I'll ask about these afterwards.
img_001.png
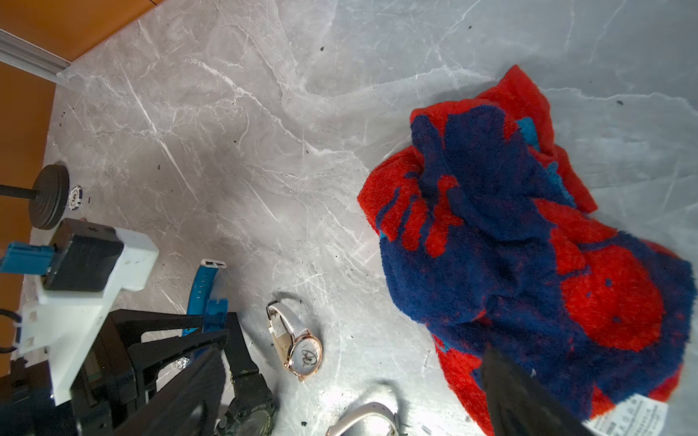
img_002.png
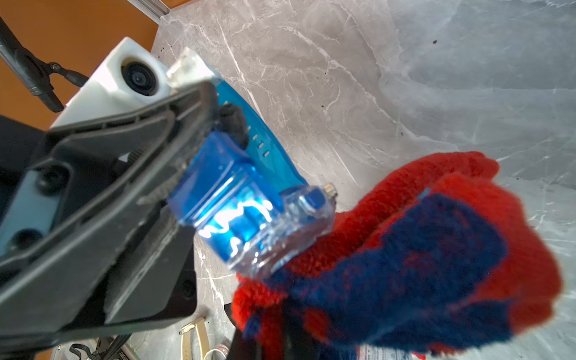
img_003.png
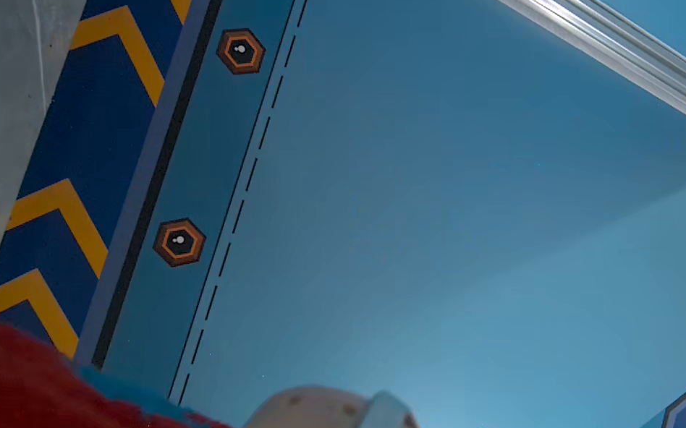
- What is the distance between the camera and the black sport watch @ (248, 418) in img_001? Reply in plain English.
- Maybe 233 millimeters.
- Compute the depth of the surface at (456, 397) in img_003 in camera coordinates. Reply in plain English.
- 584 millimeters.
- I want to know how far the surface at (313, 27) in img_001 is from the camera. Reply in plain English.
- That's 292 millimeters.
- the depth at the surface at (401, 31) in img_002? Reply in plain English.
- I'd estimate 272 millimeters.
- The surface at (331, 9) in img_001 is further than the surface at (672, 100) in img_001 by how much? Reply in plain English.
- 126 millimeters farther.
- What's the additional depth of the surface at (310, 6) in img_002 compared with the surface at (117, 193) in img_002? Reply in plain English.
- I'd say 286 millimeters.
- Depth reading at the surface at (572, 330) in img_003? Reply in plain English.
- 617 millimeters or so.
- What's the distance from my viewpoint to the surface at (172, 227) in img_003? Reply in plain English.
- The depth is 544 millimeters.
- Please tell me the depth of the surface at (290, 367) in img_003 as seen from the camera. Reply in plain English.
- It's roughly 556 millimeters from the lens.
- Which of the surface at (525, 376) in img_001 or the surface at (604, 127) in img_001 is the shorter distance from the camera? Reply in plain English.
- The surface at (525, 376) in img_001 is the nearer one.
